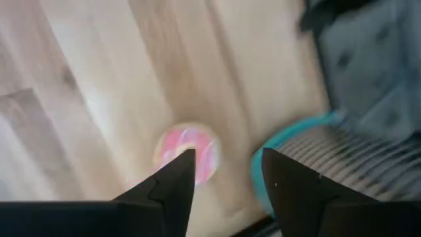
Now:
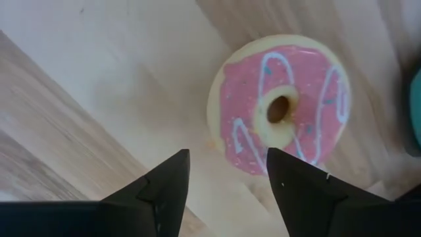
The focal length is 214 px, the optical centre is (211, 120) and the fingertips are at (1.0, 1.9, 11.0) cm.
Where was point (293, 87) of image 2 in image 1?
[194, 144]
